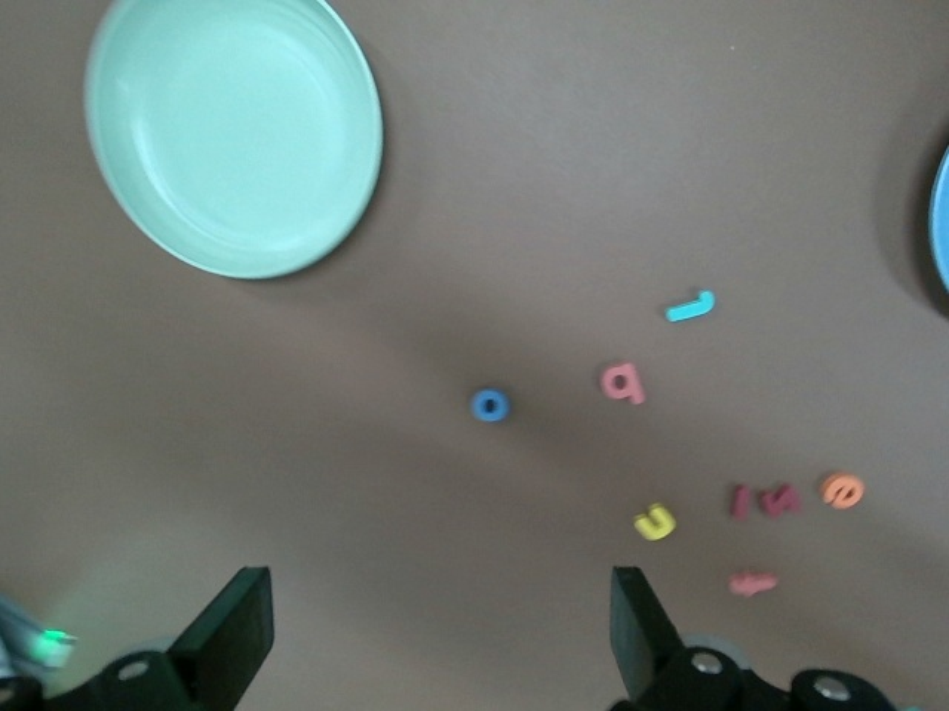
Relative to the hand, does the green plate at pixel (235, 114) fall on the left or right?
For the green plate, it's left.

Determine if the end effector, advanced 50 centimetres along its pointing direction, would still be short of the green plate. Reply YES or NO.
NO

